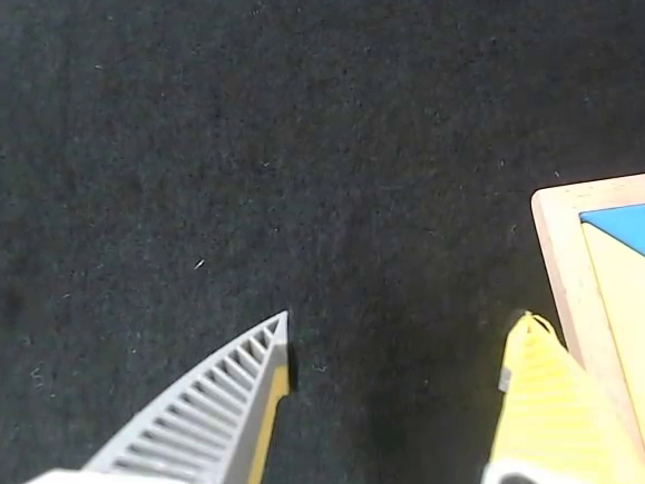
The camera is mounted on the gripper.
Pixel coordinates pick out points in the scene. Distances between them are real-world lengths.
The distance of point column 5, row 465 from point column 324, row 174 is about 0.140 metres.
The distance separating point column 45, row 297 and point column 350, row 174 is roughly 0.113 metres.
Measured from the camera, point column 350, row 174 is 0.172 metres away.
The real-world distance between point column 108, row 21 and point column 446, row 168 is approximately 0.143 metres.
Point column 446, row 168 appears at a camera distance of 0.169 metres.
